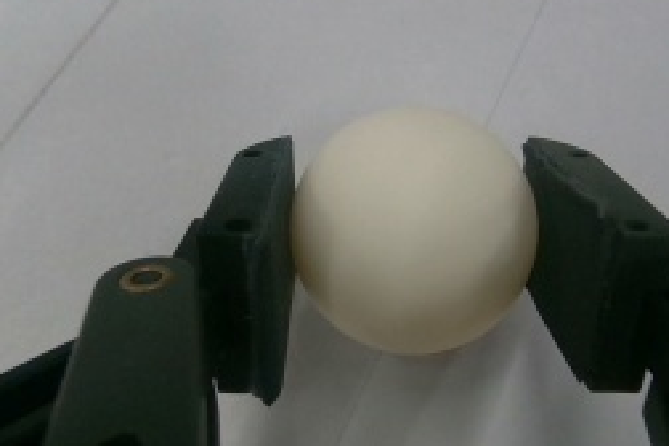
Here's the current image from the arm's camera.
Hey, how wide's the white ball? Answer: The span of the white ball from edge to edge is 35 mm.
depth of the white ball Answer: The estimated depth of the white ball from the camera is 72 mm.
